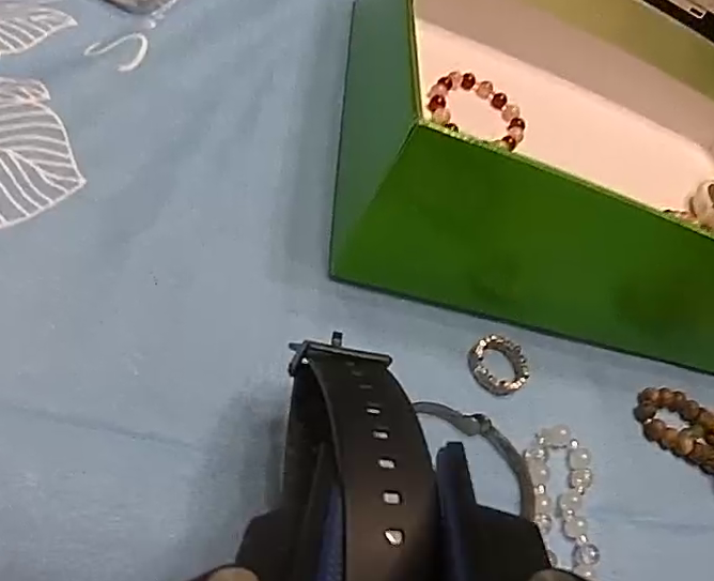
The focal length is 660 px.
Distance from camera: which is greater, the spot at [642, 409] or the spot at [693, 117]?
1. the spot at [693, 117]
2. the spot at [642, 409]
1.
Compute the depth difference, the spot at [76, 540] minus the spot at [374, 488].
1. 0.02 m
2. 0.05 m
2.
From where this photo was taken, how far away is the spot at [254, 418]?
1. 0.88 m
2. 0.09 m
3. 0.41 m
4. 0.19 m
4.
Which of the spot at [80, 349] or the spot at [278, 98] is the shorter distance from the camera?
1. the spot at [278, 98]
2. the spot at [80, 349]
2.
